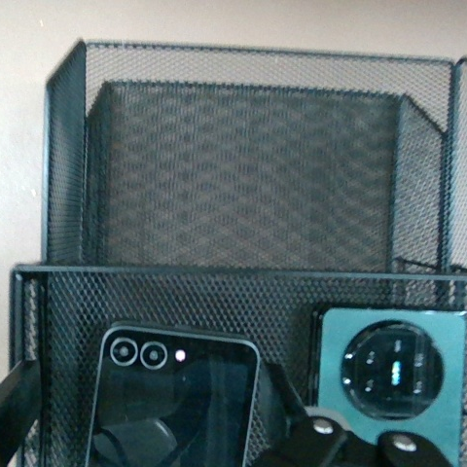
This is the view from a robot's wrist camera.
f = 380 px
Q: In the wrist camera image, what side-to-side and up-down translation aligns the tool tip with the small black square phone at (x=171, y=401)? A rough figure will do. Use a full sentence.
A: To center the small black square phone at (x=171, y=401) on the tool axis, the gripper moves 8 millimeters right and 16 millimeters down.
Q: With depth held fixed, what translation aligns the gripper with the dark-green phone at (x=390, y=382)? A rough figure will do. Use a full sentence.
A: The in-plane displacement between the gripper axis and the dark-green phone at (x=390, y=382) amounts to 108 millimeters right and 9 millimeters down.
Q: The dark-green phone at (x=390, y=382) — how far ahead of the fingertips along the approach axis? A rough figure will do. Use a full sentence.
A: For the fingertips to be even with the dark-green phone at (x=390, y=382), the arm must advance 5 millimeters.
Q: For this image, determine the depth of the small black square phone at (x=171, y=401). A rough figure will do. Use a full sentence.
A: From the lens, the small black square phone at (x=171, y=401) is about 169 millimeters away.
